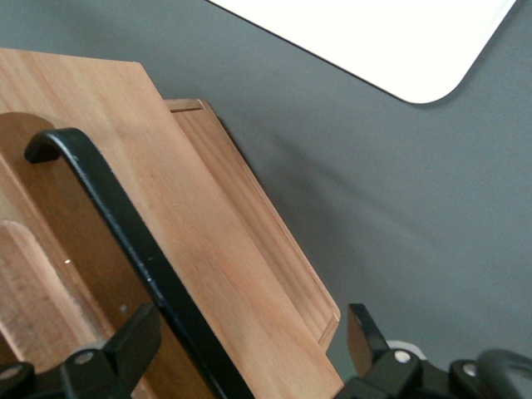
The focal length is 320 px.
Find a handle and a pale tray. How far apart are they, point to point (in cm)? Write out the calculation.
Handle: pixel (125, 225), depth ~ 13.9 cm
Pale tray: pixel (399, 42), depth ~ 29.8 cm
Gap in the image plane ~ 24.3 cm
Depth gap = 29.8 - 13.9 = 15.9 cm
Distance = sqrt(gap in the image plane**2 + depth gap**2) = sqrt(24.3**2 + 15.9**2) = 29.0 cm
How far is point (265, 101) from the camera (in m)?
0.379
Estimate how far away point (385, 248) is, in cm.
36.7
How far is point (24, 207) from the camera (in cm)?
14.5
